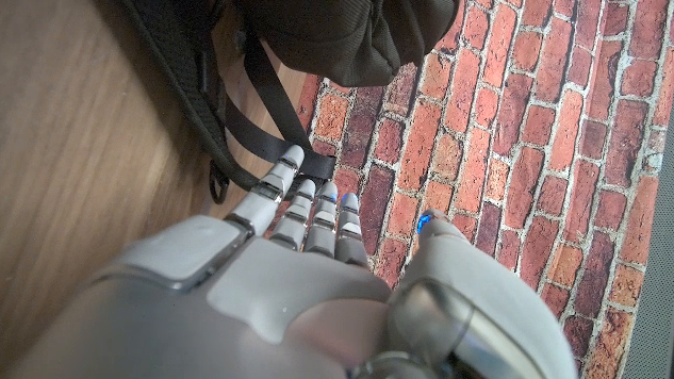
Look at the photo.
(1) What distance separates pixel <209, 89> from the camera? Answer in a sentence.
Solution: I'd say 15.2 centimeters.
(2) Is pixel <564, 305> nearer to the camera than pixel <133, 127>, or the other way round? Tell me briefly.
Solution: Going with pixel <133, 127>.
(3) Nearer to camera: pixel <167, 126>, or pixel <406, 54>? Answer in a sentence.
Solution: I'd say pixel <167, 126>.
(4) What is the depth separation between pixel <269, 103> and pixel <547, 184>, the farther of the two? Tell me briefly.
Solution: Around 29.6 centimeters, I think.
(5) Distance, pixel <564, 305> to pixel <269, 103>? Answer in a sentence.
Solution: That's roughly 75.4 centimeters.
